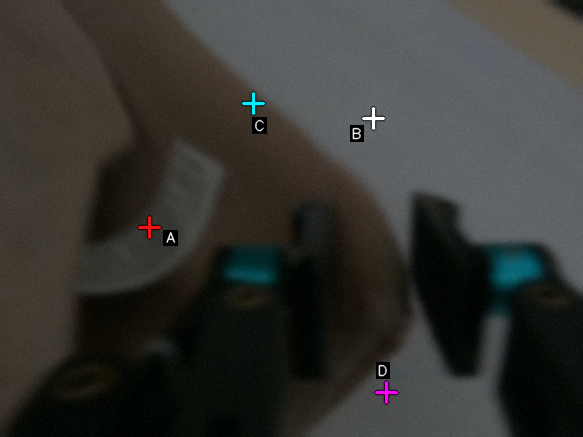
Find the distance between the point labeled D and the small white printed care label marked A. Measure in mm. roughly 120 millimeters
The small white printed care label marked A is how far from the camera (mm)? roughly 161 millimeters
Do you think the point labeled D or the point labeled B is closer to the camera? the point labeled D
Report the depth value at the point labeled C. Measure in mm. roughly 151 millimeters
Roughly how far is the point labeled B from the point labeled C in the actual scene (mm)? roughly 107 millimeters
